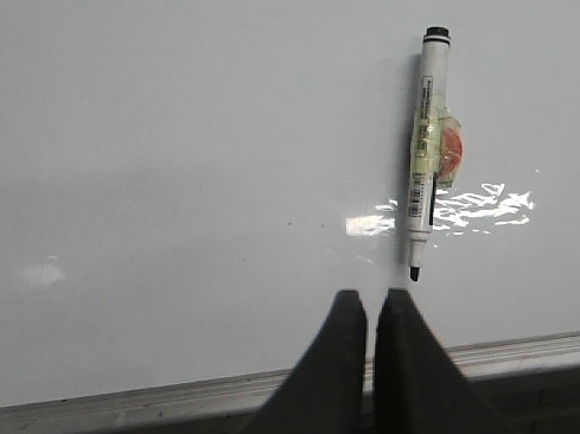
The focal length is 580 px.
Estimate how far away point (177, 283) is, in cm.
31.5
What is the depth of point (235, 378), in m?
0.317
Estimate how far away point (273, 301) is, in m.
0.321
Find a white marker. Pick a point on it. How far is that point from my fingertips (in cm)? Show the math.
Where the fingertips would meet: pixel (371, 332), depth ≈ 11.6 cm
White marker: pixel (434, 62), depth ≈ 31.8 cm
Forward = object depth - fingertip depth = 31.8 - 11.6 = 20.2 cm
Right of the fingertips ≈ 3.4 cm
Down from the fingertips ≈ -8.9 cm
Distance = √(forward² + right² + down²) = √(20.2² + 3.4² + (-8.9)²) = 22.3 cm
